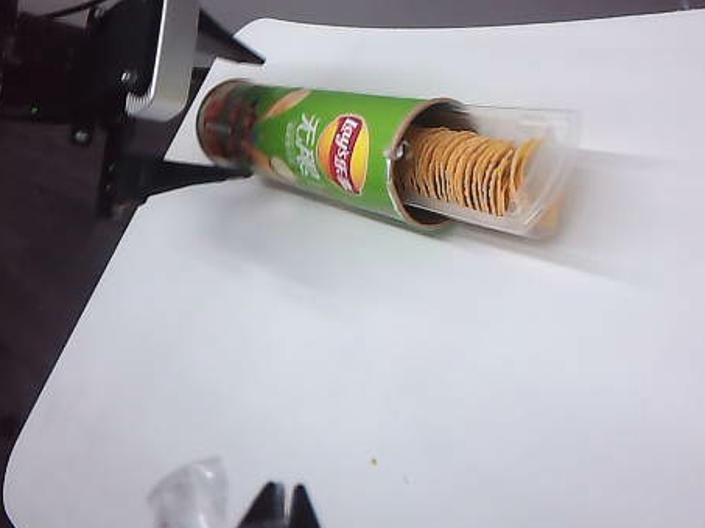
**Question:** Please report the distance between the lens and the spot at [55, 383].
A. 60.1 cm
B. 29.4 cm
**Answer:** A

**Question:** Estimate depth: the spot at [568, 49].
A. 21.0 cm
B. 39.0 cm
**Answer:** B

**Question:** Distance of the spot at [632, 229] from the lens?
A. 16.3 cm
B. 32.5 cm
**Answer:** B

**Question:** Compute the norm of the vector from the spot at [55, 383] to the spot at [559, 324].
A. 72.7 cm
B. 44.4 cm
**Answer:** B

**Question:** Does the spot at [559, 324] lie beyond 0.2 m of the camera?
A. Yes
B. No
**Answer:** A

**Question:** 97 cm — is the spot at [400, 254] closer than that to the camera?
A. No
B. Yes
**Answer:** B

